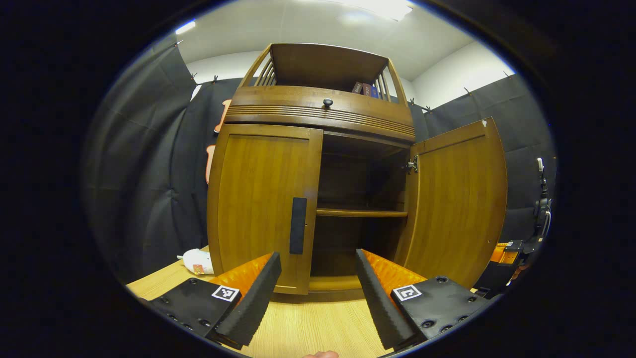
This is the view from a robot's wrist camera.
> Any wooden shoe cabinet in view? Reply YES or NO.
YES.
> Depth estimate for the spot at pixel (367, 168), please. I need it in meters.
0.725 metres.
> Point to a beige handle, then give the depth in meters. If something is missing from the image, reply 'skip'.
skip
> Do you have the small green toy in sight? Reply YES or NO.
NO.
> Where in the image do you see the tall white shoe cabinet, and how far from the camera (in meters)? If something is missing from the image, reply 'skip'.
skip
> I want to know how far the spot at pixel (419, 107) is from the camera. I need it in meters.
1.024 metres.
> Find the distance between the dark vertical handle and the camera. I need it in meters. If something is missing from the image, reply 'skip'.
0.323 metres.
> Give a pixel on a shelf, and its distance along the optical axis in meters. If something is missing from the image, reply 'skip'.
(360, 213), 0.380 metres
